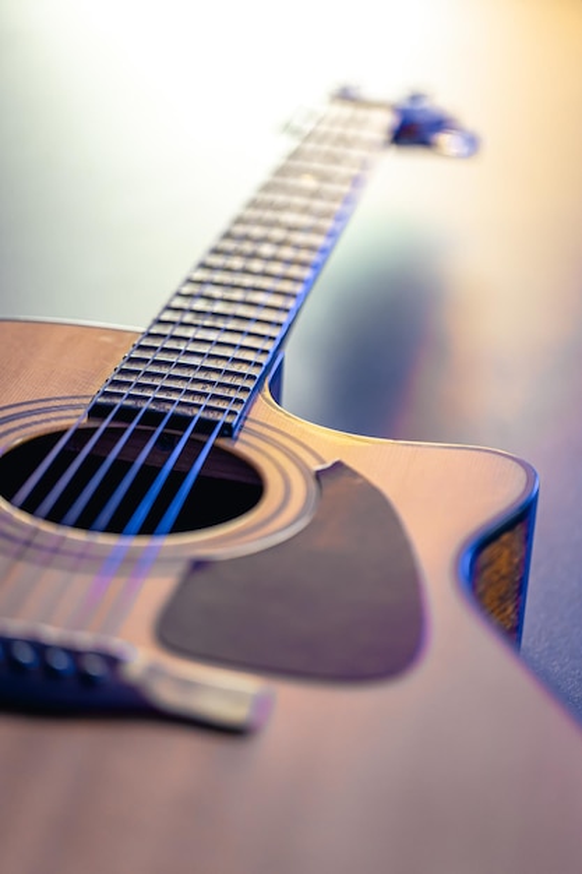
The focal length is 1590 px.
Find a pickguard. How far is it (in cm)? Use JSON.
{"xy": [309, 596], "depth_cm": 52.8}
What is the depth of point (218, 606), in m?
0.520
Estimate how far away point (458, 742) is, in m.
0.482
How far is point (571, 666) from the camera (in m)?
0.636
